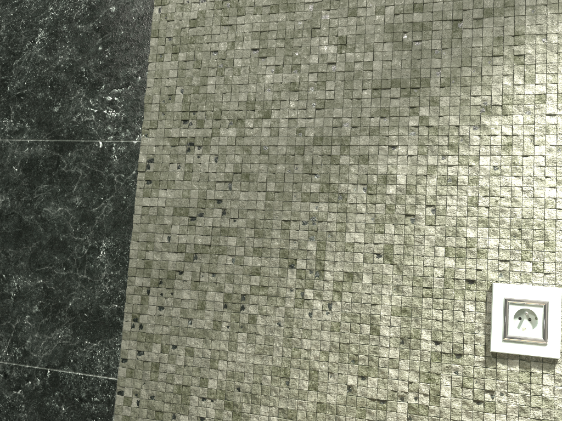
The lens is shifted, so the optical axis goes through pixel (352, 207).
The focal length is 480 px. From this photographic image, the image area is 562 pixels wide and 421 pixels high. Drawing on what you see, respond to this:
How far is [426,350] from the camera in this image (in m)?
0.94

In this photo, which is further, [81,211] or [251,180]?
[81,211]

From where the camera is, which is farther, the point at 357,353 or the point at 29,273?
the point at 29,273

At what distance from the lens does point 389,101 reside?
39.6 inches

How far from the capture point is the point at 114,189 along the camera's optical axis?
3.74 feet

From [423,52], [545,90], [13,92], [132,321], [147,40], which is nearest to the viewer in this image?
[545,90]

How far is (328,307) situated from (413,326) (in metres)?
0.18

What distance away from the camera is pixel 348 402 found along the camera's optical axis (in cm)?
96

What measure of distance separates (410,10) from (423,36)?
0.22ft

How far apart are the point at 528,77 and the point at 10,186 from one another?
49.5 inches

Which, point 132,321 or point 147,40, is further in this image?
point 147,40

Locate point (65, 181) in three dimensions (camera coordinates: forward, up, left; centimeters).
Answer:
(117, 6, 70)

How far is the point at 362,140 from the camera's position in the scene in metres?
1.01

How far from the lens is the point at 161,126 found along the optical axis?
3.70 feet

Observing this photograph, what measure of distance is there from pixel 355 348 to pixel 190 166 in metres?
0.55

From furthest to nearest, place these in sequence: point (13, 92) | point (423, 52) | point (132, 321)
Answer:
point (13, 92)
point (132, 321)
point (423, 52)

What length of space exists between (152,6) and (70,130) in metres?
0.37

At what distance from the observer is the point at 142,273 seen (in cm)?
110

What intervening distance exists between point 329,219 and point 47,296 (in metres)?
0.72

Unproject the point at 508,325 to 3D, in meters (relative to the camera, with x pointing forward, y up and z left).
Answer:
(0.89, -0.22, -0.29)

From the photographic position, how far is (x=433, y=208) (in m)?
0.97

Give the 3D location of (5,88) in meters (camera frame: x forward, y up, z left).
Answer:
(1.25, 0.31, 0.90)

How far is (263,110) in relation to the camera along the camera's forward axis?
107 cm
